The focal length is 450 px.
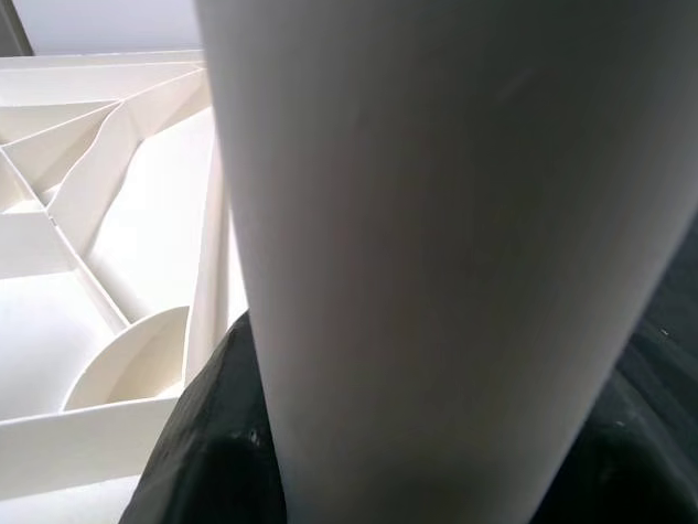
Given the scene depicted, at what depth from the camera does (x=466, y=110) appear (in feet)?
0.14

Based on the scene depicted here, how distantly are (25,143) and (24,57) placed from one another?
0.726 ft

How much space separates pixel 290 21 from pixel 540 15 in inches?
0.90

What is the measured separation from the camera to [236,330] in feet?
0.25

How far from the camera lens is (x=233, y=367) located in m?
0.07

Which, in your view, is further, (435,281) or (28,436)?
(28,436)

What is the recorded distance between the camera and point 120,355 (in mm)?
137

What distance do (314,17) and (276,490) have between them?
0.06 meters

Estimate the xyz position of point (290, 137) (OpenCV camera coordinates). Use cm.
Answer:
(-0.6, -1.3, 4.6)

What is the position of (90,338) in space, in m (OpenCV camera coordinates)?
(-0.110, 0.033, 0.189)

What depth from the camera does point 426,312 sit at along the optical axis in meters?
0.05

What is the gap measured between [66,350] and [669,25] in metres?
0.21

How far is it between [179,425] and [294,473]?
17mm

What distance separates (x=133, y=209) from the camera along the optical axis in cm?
26.1

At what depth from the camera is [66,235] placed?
0.22 meters

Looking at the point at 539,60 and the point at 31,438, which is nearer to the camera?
the point at 539,60

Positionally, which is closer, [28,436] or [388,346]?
[388,346]

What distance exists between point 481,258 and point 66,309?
21.1 centimetres

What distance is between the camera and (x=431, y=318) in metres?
0.05

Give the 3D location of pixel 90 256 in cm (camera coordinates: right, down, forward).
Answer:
(-13.2, -0.3, 22.7)

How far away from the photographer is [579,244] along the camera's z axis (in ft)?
0.16
